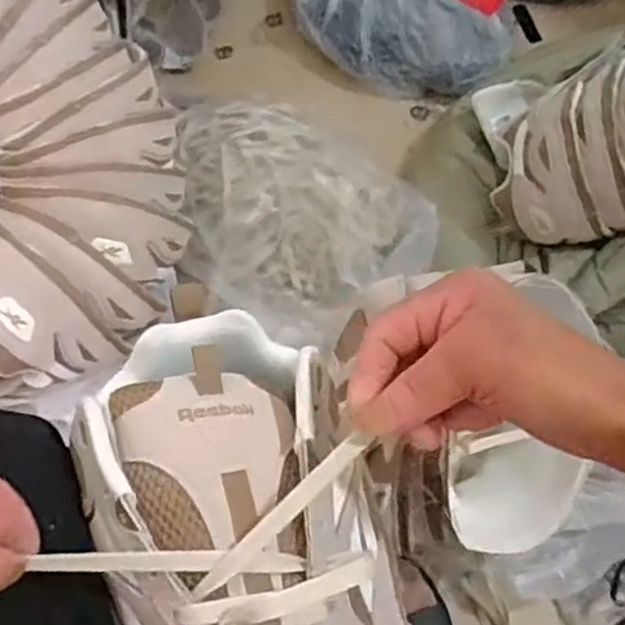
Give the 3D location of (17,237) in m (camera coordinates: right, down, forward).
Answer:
(-0.228, -0.057, 0.560)

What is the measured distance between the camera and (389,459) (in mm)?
547

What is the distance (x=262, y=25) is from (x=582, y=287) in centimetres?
51.4

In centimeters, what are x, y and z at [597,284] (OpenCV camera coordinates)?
(25.8, -2.5, 67.7)

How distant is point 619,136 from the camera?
62.7 cm

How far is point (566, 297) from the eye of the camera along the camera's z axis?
488 millimetres

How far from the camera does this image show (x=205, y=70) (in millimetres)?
881

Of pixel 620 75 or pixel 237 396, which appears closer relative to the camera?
pixel 237 396

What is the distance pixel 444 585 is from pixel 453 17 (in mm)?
607

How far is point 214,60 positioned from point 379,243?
1.074ft

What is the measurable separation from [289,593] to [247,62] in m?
0.751

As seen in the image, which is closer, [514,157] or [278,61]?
[514,157]

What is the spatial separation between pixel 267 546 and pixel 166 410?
0.070 m

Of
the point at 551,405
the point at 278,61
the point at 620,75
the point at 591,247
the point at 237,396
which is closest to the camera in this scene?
the point at 551,405

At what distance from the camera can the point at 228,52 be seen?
0.876 m

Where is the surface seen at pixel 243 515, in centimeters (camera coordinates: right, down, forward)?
(-2.8, 8.1, 29.2)

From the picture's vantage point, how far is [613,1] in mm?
941

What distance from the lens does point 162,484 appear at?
29.4 centimetres

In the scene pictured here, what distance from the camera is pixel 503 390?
26.7cm

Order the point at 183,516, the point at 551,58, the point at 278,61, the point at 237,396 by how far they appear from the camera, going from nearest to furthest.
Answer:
the point at 183,516 → the point at 237,396 → the point at 551,58 → the point at 278,61

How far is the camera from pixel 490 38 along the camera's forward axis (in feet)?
2.787

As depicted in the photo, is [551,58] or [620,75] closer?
[620,75]

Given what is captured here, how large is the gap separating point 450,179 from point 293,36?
0.984 feet
